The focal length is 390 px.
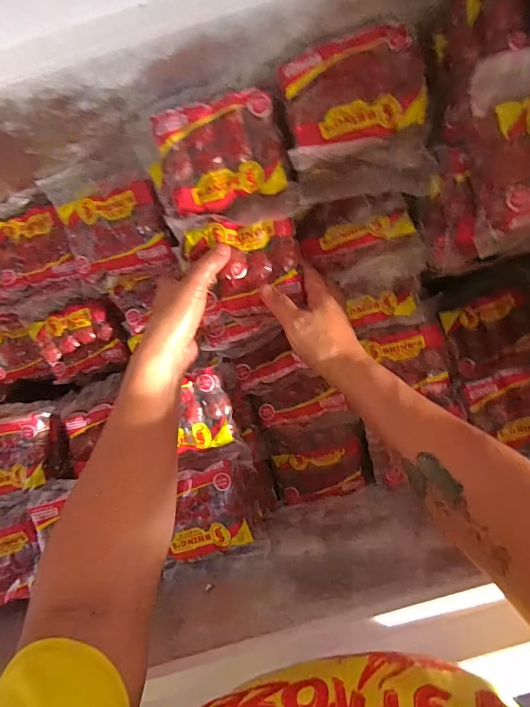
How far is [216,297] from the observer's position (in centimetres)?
40.2

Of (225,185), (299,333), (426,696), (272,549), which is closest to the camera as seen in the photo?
(426,696)

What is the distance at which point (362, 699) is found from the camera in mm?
225

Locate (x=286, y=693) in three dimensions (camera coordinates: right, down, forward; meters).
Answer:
(0.012, 0.189, 0.218)

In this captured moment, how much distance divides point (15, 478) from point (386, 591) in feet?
1.619

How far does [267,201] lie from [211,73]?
122 mm

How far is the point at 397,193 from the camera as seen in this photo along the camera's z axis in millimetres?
424

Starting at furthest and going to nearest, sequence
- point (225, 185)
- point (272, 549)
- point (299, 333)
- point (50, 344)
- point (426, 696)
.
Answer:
1. point (50, 344)
2. point (272, 549)
3. point (225, 185)
4. point (299, 333)
5. point (426, 696)

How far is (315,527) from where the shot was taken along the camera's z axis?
49.9 cm

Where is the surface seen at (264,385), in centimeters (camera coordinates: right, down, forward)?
(0.0, 4.1, 50.5)

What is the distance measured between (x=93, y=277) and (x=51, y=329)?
11.5 centimetres

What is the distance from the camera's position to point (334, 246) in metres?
0.450

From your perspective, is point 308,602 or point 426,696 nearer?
point 426,696

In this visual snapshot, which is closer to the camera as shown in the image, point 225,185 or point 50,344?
point 225,185

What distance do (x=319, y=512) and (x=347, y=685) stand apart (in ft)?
0.979

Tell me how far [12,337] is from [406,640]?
2.138 feet

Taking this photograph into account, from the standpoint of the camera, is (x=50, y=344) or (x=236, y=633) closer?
(x=236, y=633)

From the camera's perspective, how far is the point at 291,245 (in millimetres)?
394

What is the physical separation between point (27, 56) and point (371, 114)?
28.8 cm

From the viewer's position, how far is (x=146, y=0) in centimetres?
29.2

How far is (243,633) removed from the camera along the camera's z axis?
14.51 inches

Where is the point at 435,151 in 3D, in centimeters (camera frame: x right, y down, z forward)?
(17.0, -20.1, 39.1)

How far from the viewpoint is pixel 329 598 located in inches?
15.11
